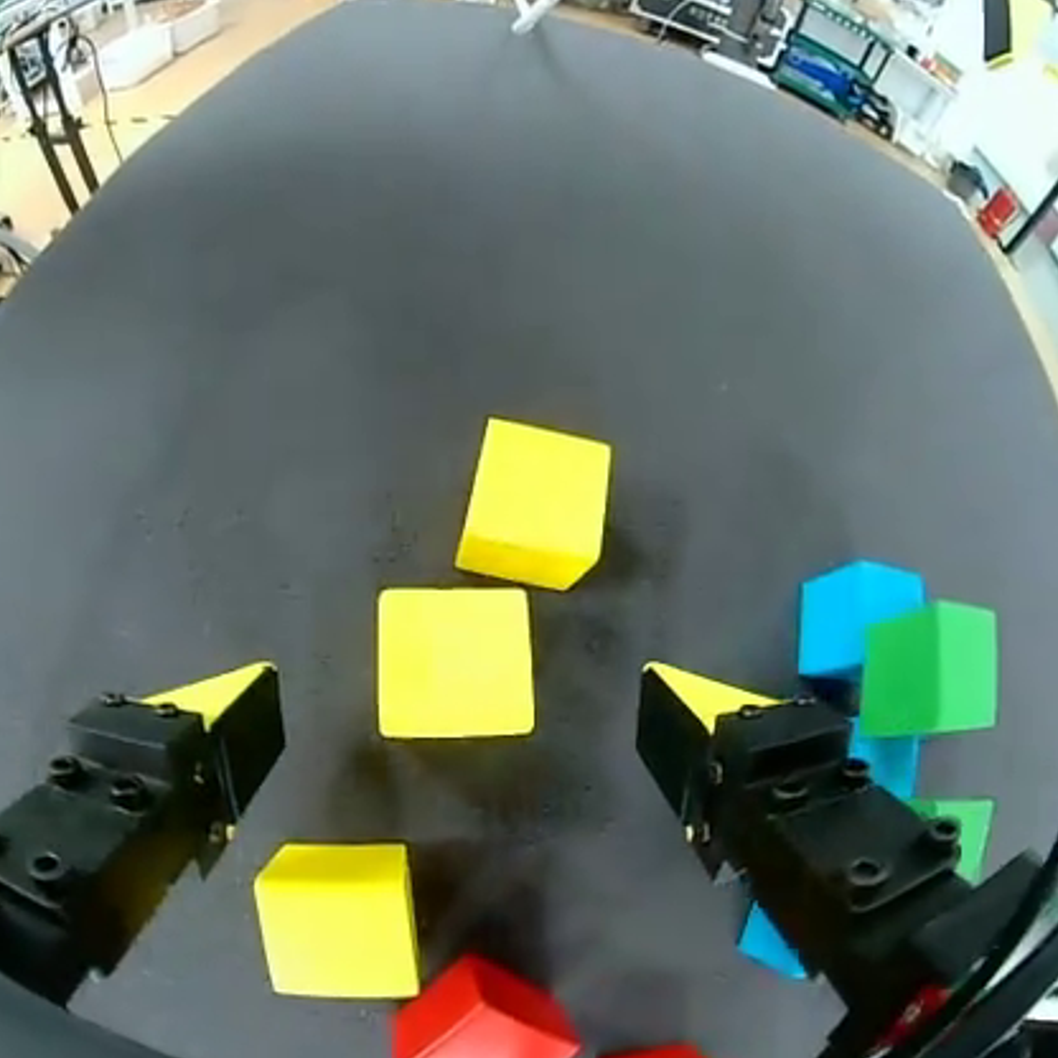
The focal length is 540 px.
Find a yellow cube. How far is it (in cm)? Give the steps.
Position in the image: (459, 662)
Opposite edges: (377, 663), (532, 663)
Span in pixels = 532 − 377 = 155 px
Physical span ≈ 3.0 cm
Distance = focal length × physical span / span in pixels = 540 × 3.0 / 155 = 10.5 cm
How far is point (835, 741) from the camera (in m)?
0.064
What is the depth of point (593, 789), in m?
0.118
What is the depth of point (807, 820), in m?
0.051
